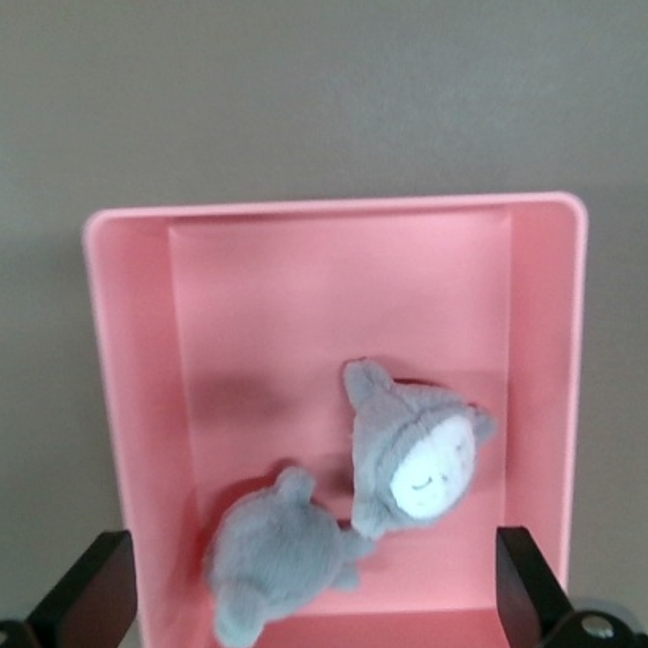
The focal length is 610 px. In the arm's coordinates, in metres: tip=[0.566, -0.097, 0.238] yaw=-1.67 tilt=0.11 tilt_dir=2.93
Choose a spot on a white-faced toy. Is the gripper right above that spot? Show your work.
White-faced toy: at (414, 459)
Where the gripper would land: (339, 328)
Offset right in the image ~ 0.042 m
Offset up in the image ~ -0.060 m
Image right, in the arm's axes = (cos(yaw), sin(yaw)) = (cos(-1.67), sin(-1.67)) = (-0.099, -0.995)
Image up, in the arm's axes = (-sin(yaw), cos(yaw)) = (0.995, -0.099)
Move = offset right * image right + offset up * image up = 0.042 * (-0.099, -0.995) + (-0.060) * (0.995, -0.099) = (-0.064, -0.036) m
Goal = tip + move = (0.566, -0.097) + (-0.064, -0.036) = (0.502, -0.133) m
Length of the move = sqrt((-0.064)**2 + (-0.036)**2) = 0.073 m
Lined up (within 0.02 m)? 0.073 >= 0.02, so no
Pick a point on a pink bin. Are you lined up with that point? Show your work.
Pink bin: at (124, 380)
Where the gripper would land: (339, 328)
Offset right in the image ~ -0.115 m
Offset up in the image ~ -0.009 m
Image right, in the arm's axes = (cos(yaw), sin(yaw)) = (cos(-1.67), sin(-1.67)) = (-0.099, -0.995)
Image up, in the arm's axes = (-sin(yaw), cos(yaw)) = (0.995, -0.099)
Move = offset right * image right + offset up * image up = -0.115 * (-0.099, -0.995) + (-0.009) * (0.995, -0.099) = (0.002, 0.115) m
Goal = tip + move = (0.566, -0.097) + (0.002, 0.115) = (0.568, 0.018) m
Length of the move = sqrt(0.002**2 + 0.115**2) = 0.115 m
Lined up (within 0.02 m)? 0.115 >= 0.02, so no
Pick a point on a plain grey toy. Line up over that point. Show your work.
Plain grey toy: at (275, 557)
Where the gripper would land: (339, 328)
Offset right in the image ~ -0.041 m
Offset up in the image ~ -0.128 m
Image right, in the arm's axes = (cos(yaw), sin(yaw)) = (cos(-1.67), sin(-1.67)) = (-0.099, -0.995)
Image up, in the arm's axes = (-sin(yaw), cos(yaw)) = (0.995, -0.099)
Move = offset right * image right + offset up * image up = -0.041 * (-0.099, -0.995) + (-0.128) * (0.995, -0.099) = (-0.123, 0.053) m
Goal = tip + move = (0.566, -0.097) + (-0.123, 0.053) = (0.443, -0.044) m
Length of the move = sqrt((-0.123)**2 + 0.053**2) = 0.134 m
Lined up before moving (within 0.02 m)? 0.134 >= 0.02, so no
